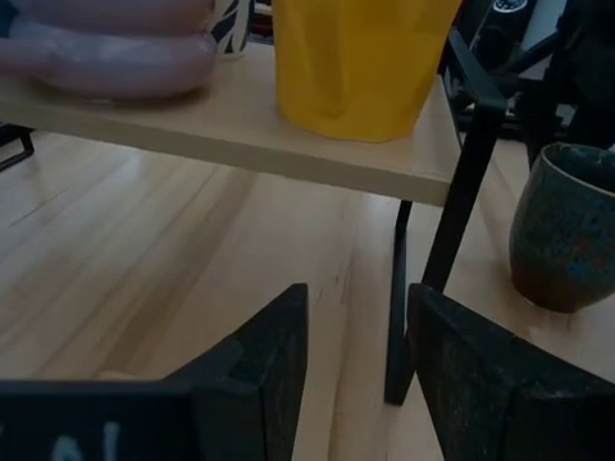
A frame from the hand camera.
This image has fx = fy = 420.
Q1. Compute the norm of the vector from pixel (x=606, y=234) to pixel (x=486, y=245).
[1] 138 mm
[2] 268 mm
[3] 71 mm
[4] 37 mm
A1. [1]

Q2. Compute the norm of the vector from pixel (x=561, y=151) to pixel (x=82, y=428).
[1] 366 mm
[2] 212 mm
A2. [1]

Q3. Compute the norm of the vector from pixel (x=53, y=190) to pixel (x=554, y=291).
[1] 435 mm
[2] 290 mm
[3] 194 mm
A3. [1]

